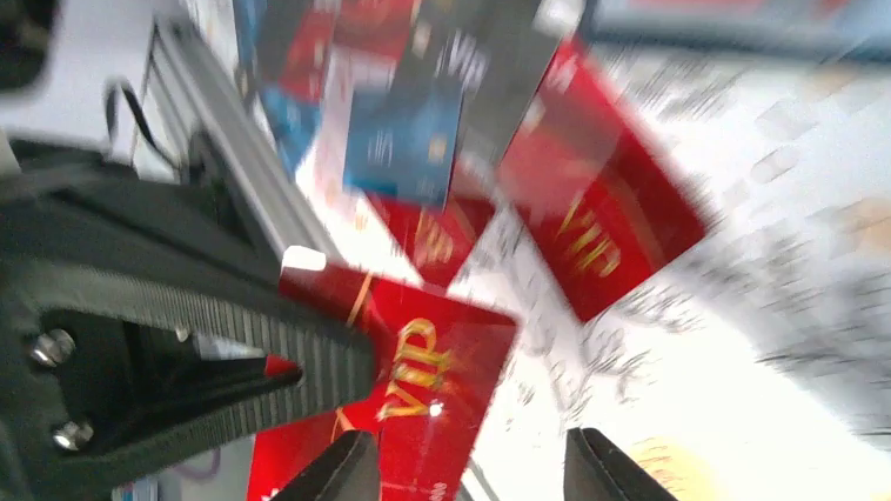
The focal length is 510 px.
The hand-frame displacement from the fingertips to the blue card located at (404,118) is 1in left, 1in up and 7in forward.
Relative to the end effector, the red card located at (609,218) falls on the right.
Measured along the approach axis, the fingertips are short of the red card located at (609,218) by 3in.
